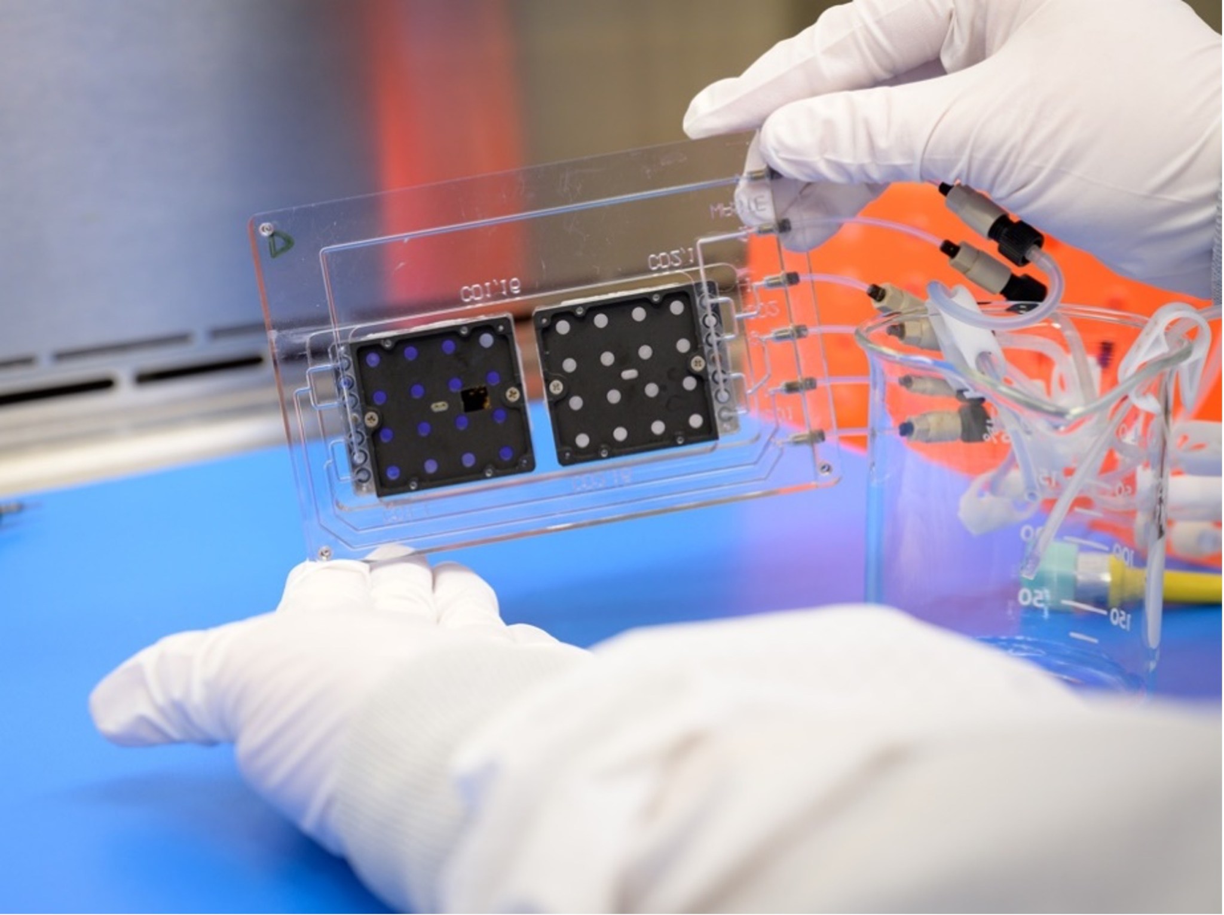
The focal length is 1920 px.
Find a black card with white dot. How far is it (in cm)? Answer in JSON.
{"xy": [624, 374], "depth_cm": 49.3}
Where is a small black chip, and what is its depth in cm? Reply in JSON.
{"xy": [438, 409], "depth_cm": 48.9}
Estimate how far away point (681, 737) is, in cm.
31.9
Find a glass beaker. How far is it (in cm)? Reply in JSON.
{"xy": [1022, 486], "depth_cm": 45.4}
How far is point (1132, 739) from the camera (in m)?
0.300
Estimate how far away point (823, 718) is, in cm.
31.5
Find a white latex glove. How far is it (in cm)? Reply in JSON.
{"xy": [302, 673], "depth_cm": 39.7}
